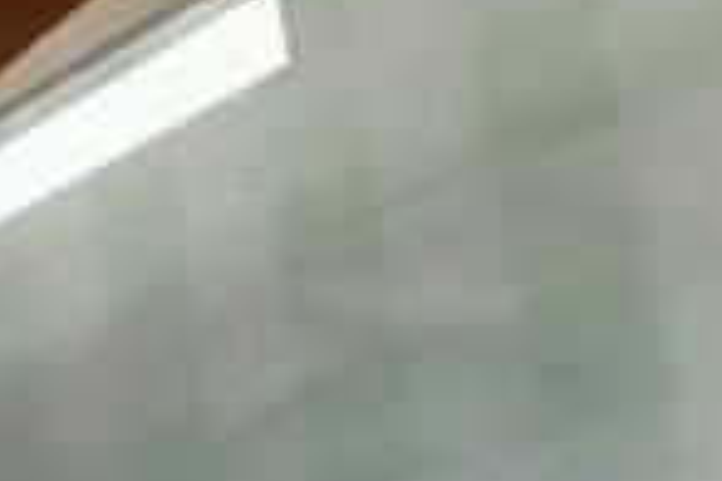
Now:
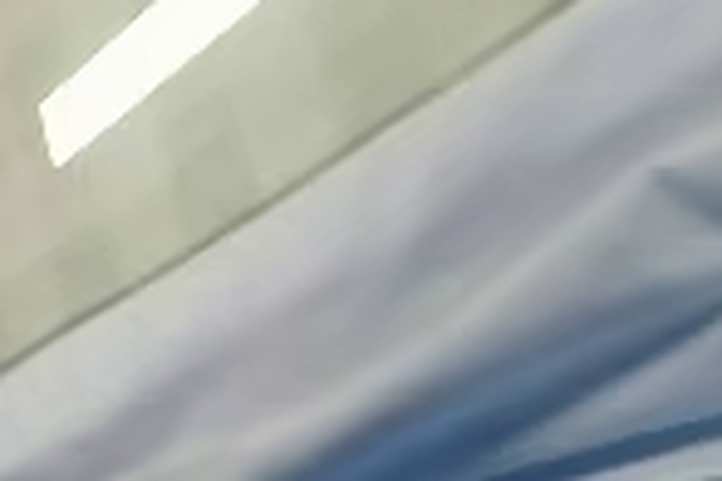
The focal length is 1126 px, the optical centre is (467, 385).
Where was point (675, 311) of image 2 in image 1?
out of view
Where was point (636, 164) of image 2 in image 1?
out of view
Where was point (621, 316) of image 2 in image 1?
out of view
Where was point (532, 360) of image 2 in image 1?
out of view
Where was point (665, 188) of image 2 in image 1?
out of view
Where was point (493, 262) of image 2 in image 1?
out of view
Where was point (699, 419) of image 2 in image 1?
out of view
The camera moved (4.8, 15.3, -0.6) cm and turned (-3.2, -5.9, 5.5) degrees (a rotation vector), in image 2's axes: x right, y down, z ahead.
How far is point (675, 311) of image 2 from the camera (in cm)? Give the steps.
Same point in image 1: out of view, so can't triangulate
Depth ≈ 27.4 cm
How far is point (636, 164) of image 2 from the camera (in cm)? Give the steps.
Same point in image 1: out of view, so can't triangulate
Depth ≈ 28.0 cm
